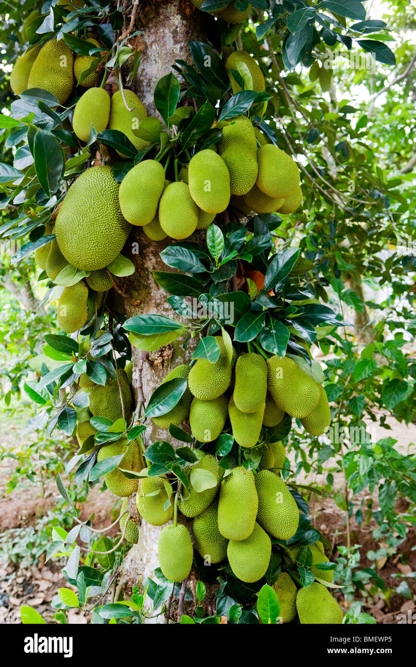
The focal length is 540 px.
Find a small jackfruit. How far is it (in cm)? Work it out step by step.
Pixel: (238, 505)
Endpoints: (235, 540), (241, 465)
Size in pixels = √((241 − 235)² + (540 − 465)²) = 75 px
Real size ≈ 26.8 cm
Depth = focal length × real size ÷ size in pixels = 540 × 26.8 ÷ 75 = 193.0 cm
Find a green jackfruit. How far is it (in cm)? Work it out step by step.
Pixel: (92, 221)
Endpoints: (87, 269), (96, 167)
Size in pixels = √((96 − 87)² + (269 − 167)²) = 102 px
Real size ≈ 39.3 cm
Depth = focal length × real size ÷ size in pixels = 540 × 39.3 ÷ 102 = 208.1 cm
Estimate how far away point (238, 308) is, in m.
1.953
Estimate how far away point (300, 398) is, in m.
1.951
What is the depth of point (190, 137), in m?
2.035
